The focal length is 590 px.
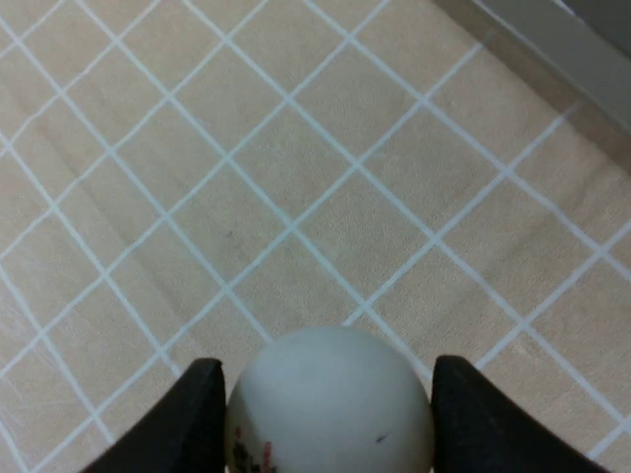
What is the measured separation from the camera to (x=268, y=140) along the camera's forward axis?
0.275 meters

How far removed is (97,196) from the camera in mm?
290

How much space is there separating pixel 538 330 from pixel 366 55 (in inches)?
5.56

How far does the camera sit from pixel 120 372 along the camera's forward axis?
0.861ft

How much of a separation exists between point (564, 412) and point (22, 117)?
0.293m

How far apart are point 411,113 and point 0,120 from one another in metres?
0.218

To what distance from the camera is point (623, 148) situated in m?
0.229

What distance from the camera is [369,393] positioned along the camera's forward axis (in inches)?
3.97

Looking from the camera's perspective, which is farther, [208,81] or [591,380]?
[208,81]

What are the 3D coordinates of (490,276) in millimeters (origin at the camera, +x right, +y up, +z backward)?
(69, -16, -235)

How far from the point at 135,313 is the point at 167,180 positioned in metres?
0.064

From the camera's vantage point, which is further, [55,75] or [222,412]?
[55,75]

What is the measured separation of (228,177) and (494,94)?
0.400 ft

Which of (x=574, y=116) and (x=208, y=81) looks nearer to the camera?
(x=574, y=116)

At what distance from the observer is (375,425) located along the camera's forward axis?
99 mm

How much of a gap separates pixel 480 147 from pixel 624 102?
10.1cm

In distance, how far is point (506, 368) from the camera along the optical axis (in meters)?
0.225

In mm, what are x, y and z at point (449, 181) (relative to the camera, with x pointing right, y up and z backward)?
(56, 23, -249)

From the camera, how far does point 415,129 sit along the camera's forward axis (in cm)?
25.9

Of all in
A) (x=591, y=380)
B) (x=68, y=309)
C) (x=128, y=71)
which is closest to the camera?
(x=591, y=380)

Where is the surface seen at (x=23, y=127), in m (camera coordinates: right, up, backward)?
(-0.154, 0.058, -0.314)

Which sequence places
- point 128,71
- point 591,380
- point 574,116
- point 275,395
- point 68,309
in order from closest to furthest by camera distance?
1. point 275,395
2. point 591,380
3. point 574,116
4. point 68,309
5. point 128,71

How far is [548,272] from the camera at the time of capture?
23.0cm
